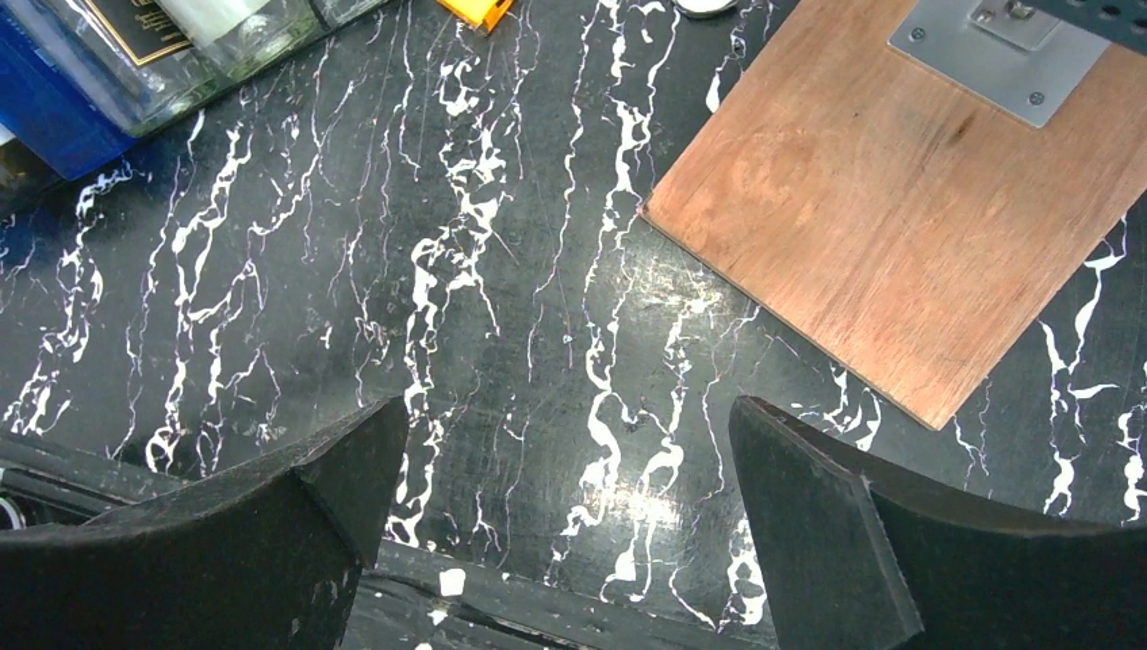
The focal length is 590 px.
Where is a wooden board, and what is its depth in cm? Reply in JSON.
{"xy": [901, 215], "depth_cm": 34.4}
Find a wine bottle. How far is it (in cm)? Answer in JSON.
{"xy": [241, 33], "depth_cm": 42.9}
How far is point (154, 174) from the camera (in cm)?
48.0
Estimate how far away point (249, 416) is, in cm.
44.5
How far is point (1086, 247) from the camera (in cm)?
32.1
